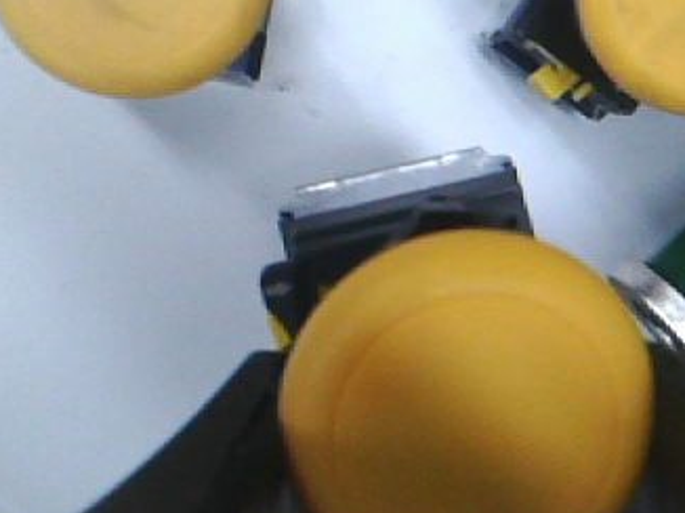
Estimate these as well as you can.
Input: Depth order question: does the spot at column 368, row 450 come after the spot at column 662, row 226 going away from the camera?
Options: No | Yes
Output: No
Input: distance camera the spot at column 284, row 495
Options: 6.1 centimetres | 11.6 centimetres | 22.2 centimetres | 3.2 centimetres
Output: 11.6 centimetres
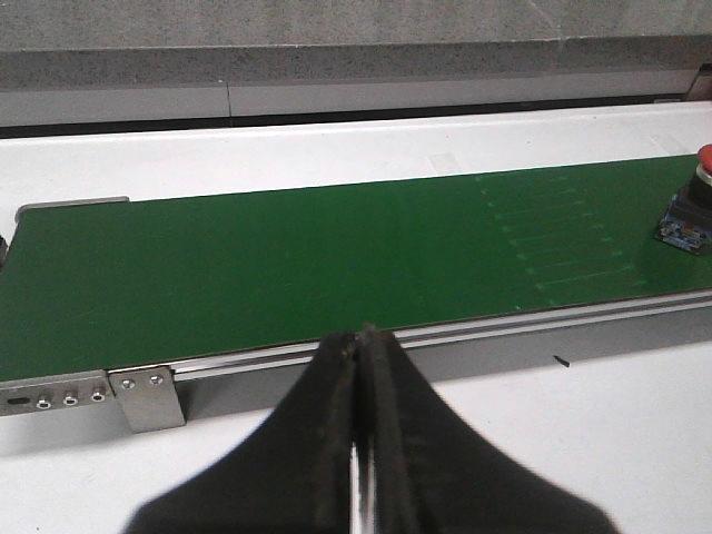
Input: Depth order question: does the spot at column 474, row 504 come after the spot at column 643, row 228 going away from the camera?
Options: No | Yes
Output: No
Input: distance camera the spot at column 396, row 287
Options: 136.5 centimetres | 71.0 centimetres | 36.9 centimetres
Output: 36.9 centimetres
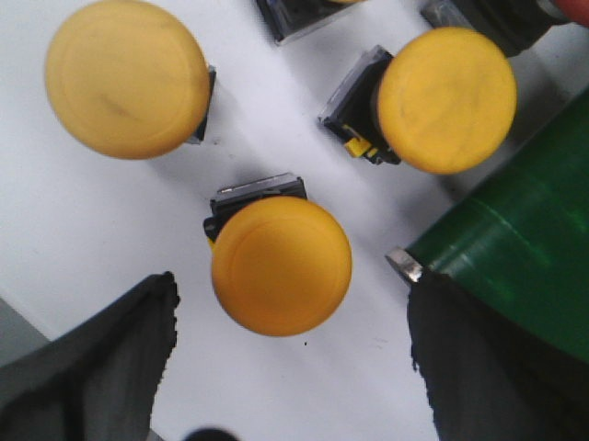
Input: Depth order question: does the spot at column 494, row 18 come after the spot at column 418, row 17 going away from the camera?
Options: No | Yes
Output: No
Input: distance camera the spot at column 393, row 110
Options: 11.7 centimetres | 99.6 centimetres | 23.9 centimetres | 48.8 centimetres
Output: 11.7 centimetres
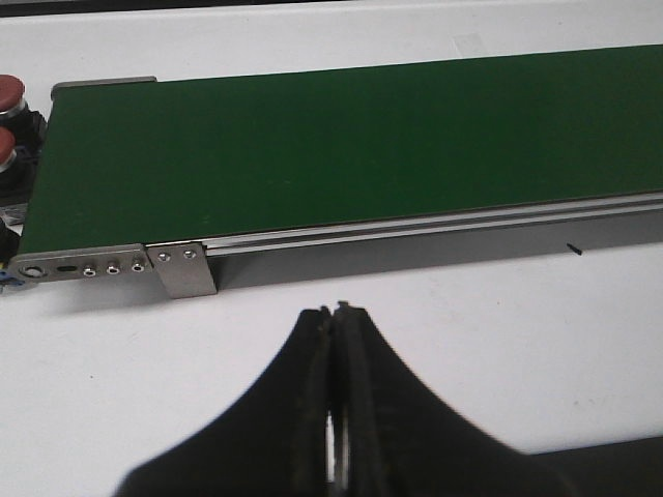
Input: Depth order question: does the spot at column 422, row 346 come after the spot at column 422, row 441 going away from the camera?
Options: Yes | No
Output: Yes
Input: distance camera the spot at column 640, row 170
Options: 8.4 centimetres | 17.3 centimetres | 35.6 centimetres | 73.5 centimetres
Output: 35.6 centimetres
